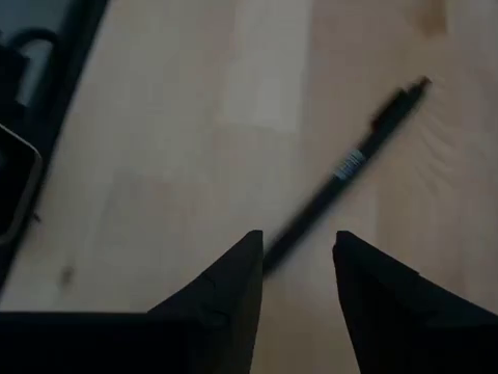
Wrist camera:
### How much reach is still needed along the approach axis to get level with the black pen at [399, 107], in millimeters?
91 millimeters

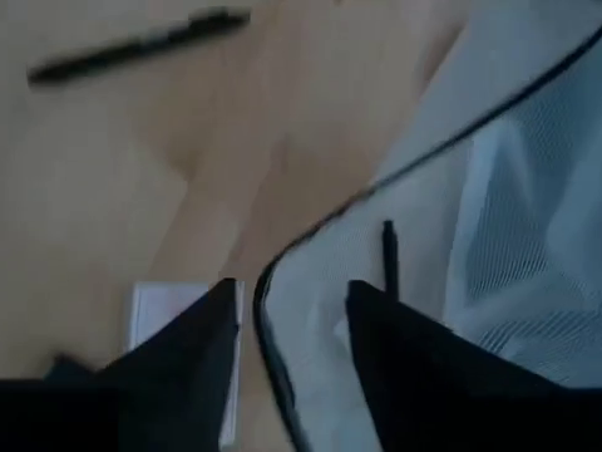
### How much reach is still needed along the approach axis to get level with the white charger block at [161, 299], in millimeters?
108 millimeters

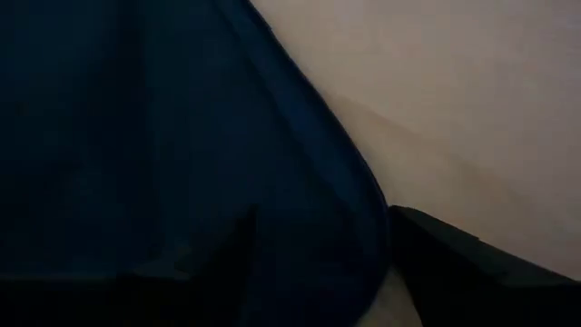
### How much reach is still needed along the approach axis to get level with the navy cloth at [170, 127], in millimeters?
39 millimeters

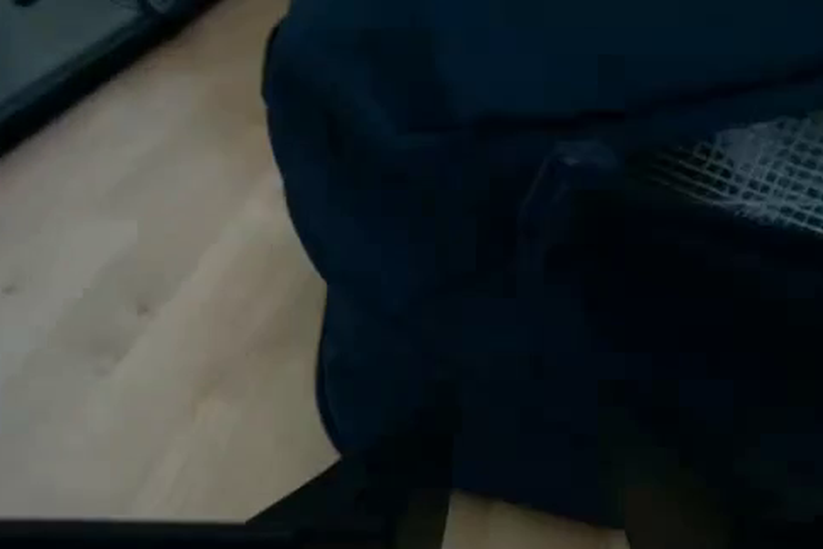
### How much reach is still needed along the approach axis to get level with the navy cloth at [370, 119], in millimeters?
50 millimeters

